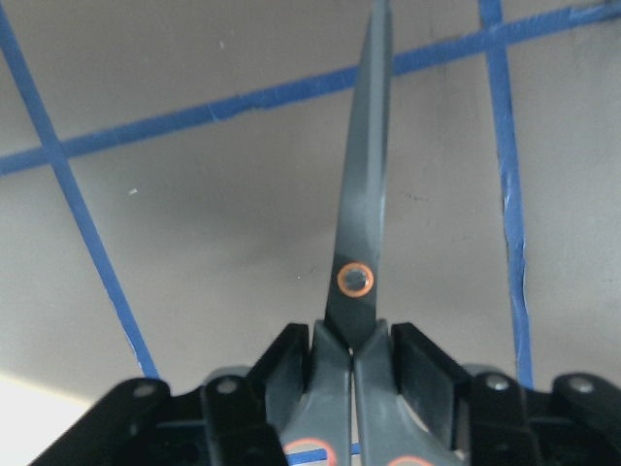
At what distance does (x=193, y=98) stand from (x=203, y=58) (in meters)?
0.021

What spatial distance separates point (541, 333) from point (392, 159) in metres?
0.145

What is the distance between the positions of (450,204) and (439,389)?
0.156 meters

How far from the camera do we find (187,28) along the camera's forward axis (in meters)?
0.226

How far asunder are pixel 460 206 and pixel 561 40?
3.73 inches

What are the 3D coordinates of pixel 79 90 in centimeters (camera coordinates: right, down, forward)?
(-12.6, -7.4, 23.8)

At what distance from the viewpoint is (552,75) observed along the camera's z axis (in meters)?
0.228

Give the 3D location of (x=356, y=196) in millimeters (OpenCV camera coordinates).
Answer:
(11, -10, 135)

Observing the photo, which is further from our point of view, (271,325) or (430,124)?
(271,325)

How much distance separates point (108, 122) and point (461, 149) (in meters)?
0.190

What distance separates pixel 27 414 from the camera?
0.312 m

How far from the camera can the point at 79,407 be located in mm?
309

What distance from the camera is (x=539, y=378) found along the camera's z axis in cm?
28.9

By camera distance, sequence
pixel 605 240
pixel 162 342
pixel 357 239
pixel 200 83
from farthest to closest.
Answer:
pixel 162 342 > pixel 605 240 > pixel 200 83 > pixel 357 239

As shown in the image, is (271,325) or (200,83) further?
(271,325)

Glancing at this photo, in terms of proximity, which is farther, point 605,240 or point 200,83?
point 605,240

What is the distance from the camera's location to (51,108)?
0.242 m

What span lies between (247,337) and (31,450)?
189 mm

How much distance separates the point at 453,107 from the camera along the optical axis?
0.770 ft

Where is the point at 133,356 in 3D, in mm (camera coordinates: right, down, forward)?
(-120, 81, 293)

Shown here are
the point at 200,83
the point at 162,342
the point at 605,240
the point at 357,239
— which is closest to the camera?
the point at 357,239

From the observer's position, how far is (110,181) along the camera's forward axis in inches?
9.99

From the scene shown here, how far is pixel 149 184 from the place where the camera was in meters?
0.254
